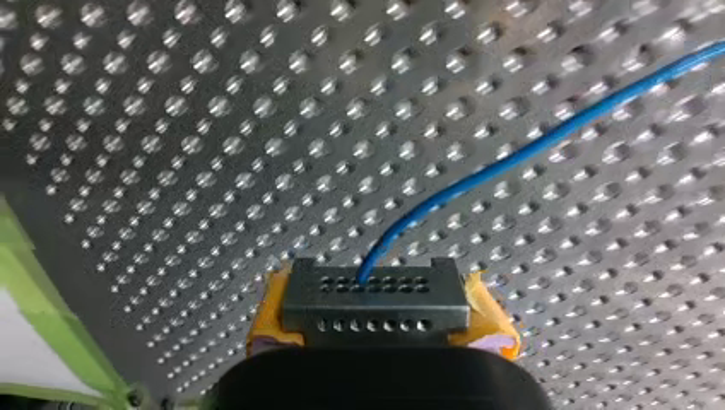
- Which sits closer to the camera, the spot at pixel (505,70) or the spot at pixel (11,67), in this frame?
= spot at pixel (505,70)
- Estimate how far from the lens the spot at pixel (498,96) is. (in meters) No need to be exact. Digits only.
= 0.20
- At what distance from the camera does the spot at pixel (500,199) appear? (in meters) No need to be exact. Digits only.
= 0.23
